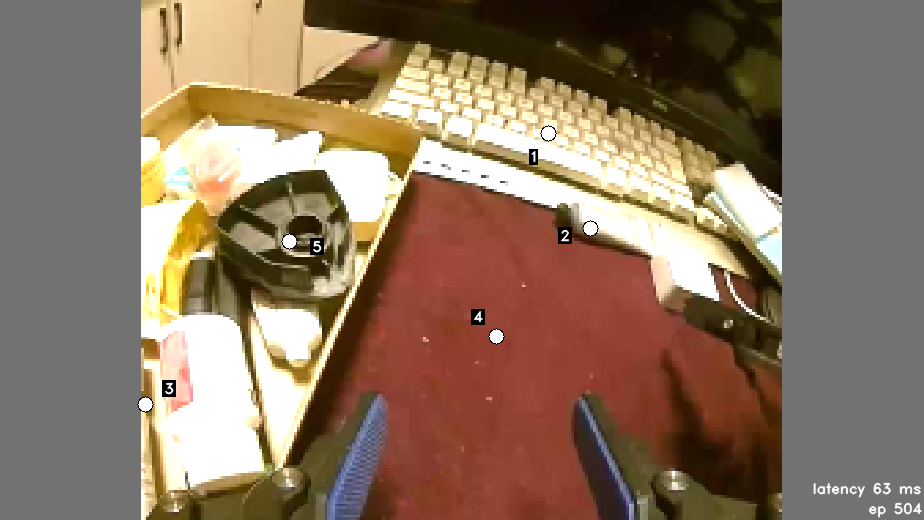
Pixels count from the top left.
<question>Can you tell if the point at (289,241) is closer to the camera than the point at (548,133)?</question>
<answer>Yes.</answer>
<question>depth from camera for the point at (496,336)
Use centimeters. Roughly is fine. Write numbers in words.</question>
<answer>Twenty-one centimetres.</answer>
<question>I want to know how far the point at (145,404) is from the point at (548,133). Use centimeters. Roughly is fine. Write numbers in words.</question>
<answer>Thirty-three centimetres.</answer>
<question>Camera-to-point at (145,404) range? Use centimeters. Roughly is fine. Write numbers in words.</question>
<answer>Thirteen centimetres.</answer>
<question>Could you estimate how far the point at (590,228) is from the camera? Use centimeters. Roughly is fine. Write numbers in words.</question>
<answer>Twenty-eight centimetres.</answer>
